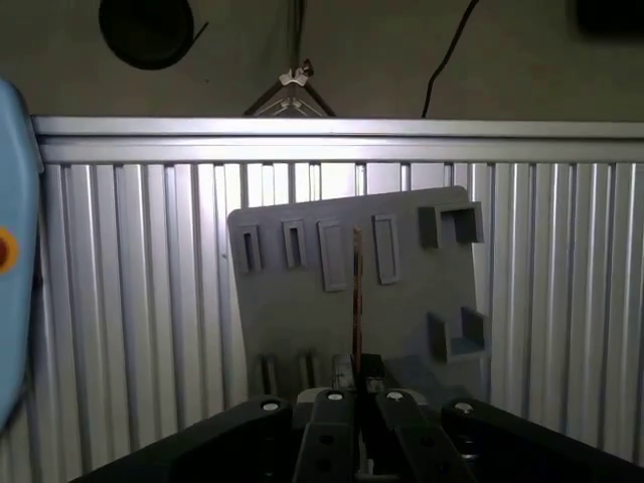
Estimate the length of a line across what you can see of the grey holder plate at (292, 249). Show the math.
Physical size: about 20.6 cm
Edges: (239, 307), (474, 291)
Size in pixels = sqrt((474 - 239)^2 + (307 - 291)^2) = 236 px
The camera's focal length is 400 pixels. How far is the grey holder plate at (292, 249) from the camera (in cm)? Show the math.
Depth = focal length * physical size / size in pixels = 400 * 20.6 / 236 = 34.9 cm
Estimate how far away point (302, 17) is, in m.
1.087
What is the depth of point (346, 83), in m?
1.120
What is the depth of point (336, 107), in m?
1.124
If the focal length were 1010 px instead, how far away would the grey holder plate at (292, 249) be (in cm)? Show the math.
Depth = focal length * physical size / size in pixels = 1010 * 20.6 / 236 = 88.2 cm
